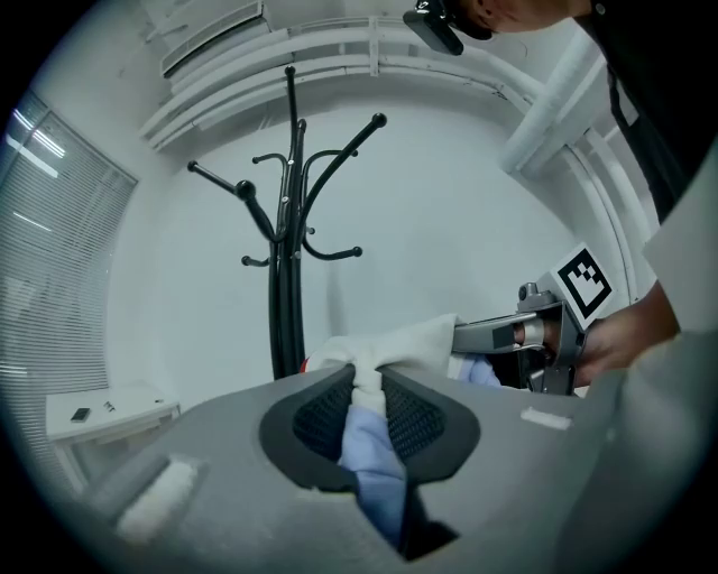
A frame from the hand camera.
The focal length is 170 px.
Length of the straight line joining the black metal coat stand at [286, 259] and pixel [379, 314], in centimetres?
About 45.0 centimetres
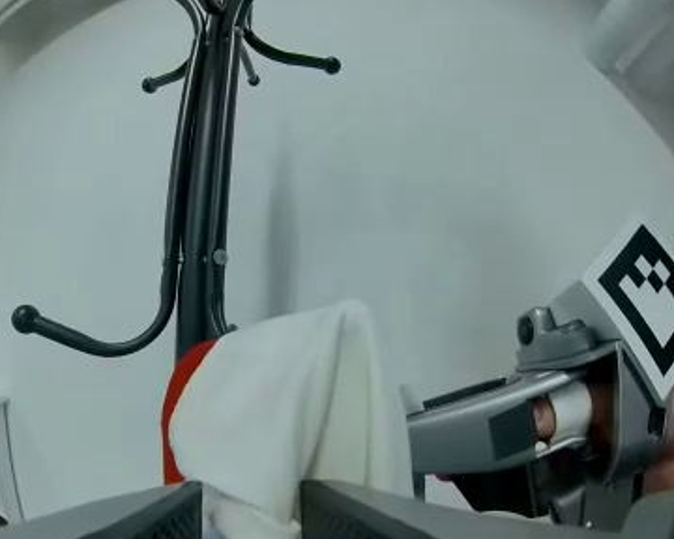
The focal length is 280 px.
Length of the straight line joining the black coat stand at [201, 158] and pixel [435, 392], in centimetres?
About 57.4 centimetres
